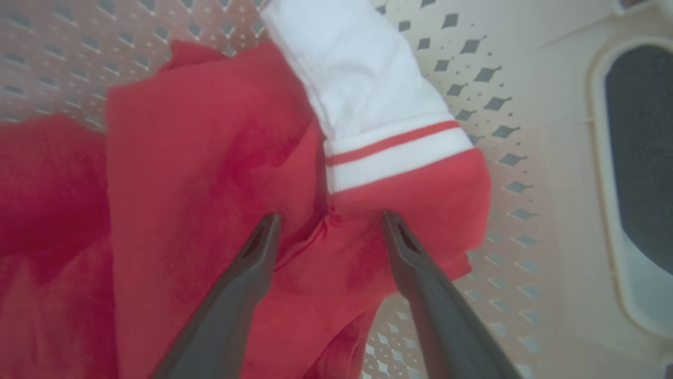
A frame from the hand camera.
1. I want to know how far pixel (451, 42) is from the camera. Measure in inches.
4.1 inches
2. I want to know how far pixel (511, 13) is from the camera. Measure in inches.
3.4 inches
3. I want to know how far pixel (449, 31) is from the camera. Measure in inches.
4.0 inches
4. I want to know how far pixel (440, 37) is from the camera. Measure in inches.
4.1 inches
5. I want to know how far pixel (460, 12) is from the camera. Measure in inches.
3.8 inches
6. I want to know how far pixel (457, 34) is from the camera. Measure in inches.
4.0 inches
